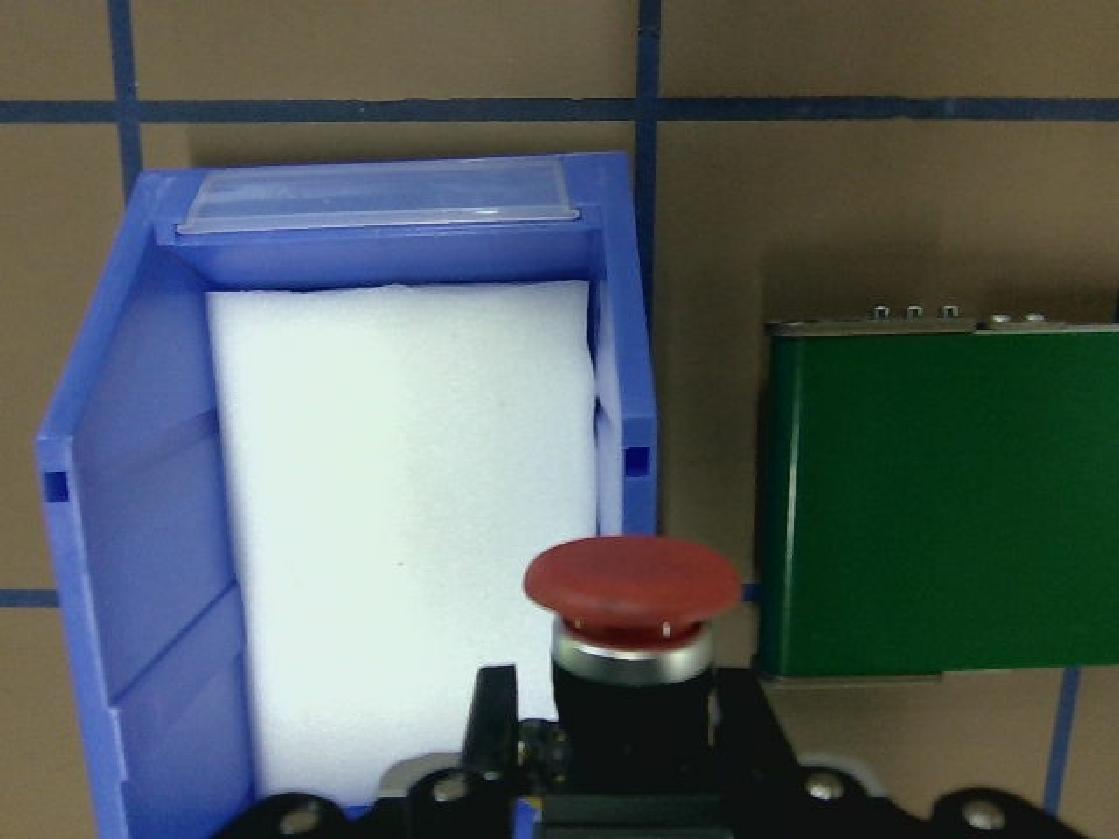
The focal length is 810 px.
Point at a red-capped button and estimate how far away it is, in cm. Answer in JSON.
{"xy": [616, 586], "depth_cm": 14.1}
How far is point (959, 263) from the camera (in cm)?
39.3
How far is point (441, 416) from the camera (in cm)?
37.1
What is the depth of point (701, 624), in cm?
14.2
